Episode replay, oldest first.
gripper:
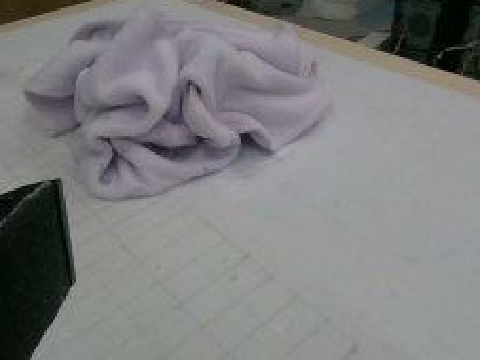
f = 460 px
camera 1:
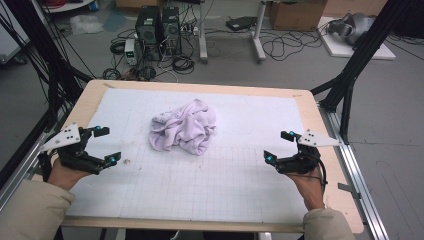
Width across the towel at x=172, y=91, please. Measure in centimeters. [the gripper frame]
Roughly 12.0 cm.
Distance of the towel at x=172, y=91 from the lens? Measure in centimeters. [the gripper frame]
Roughly 30.7 cm.
